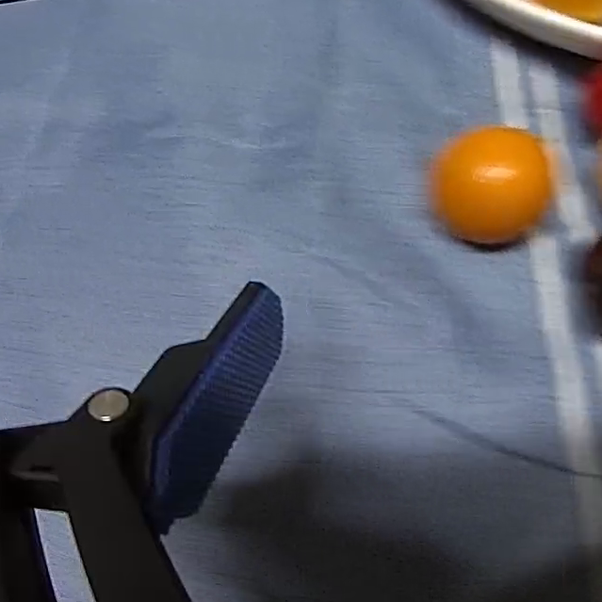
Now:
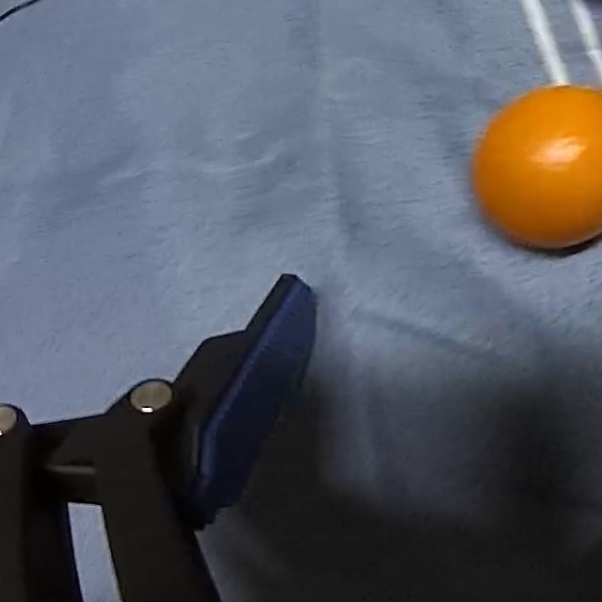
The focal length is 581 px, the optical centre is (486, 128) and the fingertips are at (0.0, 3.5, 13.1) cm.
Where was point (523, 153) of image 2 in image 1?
[467, 171]
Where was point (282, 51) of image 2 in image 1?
[305, 66]
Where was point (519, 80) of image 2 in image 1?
[481, 121]
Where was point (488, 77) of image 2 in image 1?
[459, 115]
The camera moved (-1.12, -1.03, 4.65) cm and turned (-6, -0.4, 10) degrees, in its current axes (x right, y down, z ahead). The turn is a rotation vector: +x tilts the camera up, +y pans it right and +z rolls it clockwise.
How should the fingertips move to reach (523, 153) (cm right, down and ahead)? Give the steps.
In image 1: (467, 171)
Lens distortion: small
Without the rotation = (467, 171) rotated by (6, 0.4, -10) degrees = (474, 113)
Disparity in x = 474 − 523 = -49 px
Pixels from centre = 474 − 486 = -12 px
Depth = (focal length × move right − pixels from centre × move ahead) ÷ disparity = (581 × (-1.12) − (-12) × 4.65) ÷ (-49) = (-650.72 − (-55.8)) ÷ (-49) = -594.92 ÷ (-49) = 12.1 cm
Right of the camera = (x − centre x) × depth ÷ focal length = (523 − 486) × 12.1 ÷ 581 = 0.8 cm
Down from the camera = (y − centre y) × depth ÷ focal length = (153 − 128) × 12.1 ÷ 581 = 0.5 cm
Offset = (right, down, depth) − fingertips = (0.8, 0.5, 12.1) − (0.0, 3.5, 13.1) = (0.8, -3.0, -1.0) cm
Between the fingers? no
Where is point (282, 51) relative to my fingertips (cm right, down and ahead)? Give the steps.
In image 1: (305, 66)
Lens distortion: too large to triangulate
Depth by eye ≈ 17.1 cm
Right of the camera ≈ -6.3 cm
Down from the camera ≈ -2.4 cm
Offset = (right, down, depth) − fingertips = (-6.3, -2.4, 17.1) − (0.0, 3.5, 13.1) = (-6.3, -5.9, 4.0) cm
Between the fingers? no
